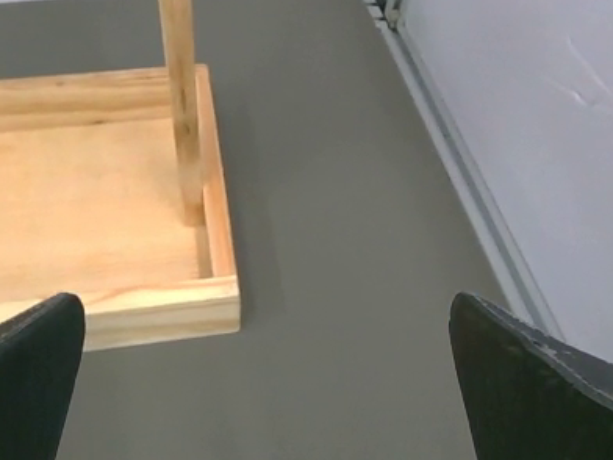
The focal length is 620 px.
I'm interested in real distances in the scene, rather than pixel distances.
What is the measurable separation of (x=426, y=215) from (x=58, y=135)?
1.079 ft

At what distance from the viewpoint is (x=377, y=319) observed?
1.514 feet

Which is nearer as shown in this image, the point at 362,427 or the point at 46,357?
the point at 46,357

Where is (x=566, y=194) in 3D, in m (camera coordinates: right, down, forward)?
(0.200, -0.027, 0.477)

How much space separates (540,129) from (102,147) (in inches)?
14.53

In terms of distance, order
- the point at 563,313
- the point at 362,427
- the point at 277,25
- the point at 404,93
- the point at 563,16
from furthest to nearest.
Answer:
the point at 277,25, the point at 404,93, the point at 563,313, the point at 563,16, the point at 362,427

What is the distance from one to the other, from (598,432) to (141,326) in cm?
36.6

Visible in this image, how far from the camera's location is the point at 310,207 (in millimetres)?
518

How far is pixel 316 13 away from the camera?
68.1 cm

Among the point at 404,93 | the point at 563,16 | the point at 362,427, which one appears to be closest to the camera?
the point at 362,427

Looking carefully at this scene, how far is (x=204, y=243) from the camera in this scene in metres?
0.471

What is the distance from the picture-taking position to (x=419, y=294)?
0.478 meters

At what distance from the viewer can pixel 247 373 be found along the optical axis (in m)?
0.428

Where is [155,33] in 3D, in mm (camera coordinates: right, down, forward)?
(-159, -207, 636)

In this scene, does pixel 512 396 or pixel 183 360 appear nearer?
pixel 512 396

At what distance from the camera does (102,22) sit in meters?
0.642

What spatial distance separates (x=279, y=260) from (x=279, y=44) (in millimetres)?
270

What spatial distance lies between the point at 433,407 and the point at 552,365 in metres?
0.346

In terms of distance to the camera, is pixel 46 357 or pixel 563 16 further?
pixel 563 16

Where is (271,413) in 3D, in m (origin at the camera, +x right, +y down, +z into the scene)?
(-0.024, 0.123, 0.412)

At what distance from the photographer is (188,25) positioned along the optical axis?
33.8 cm

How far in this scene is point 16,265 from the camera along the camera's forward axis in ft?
1.496

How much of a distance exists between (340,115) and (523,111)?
165mm
